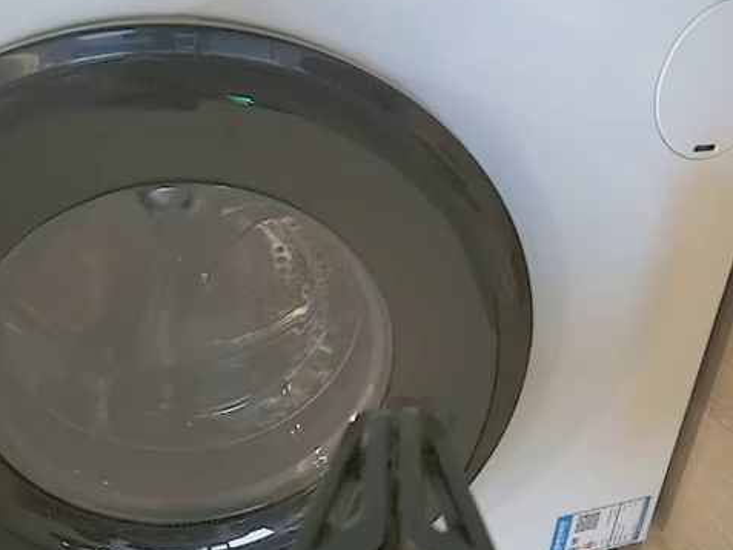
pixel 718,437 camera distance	71.3 cm.
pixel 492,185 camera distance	49.7 cm.
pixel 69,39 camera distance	40.7 cm.
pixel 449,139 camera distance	47.4 cm.
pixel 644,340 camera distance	64.8 cm.
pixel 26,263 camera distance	50.5 cm.
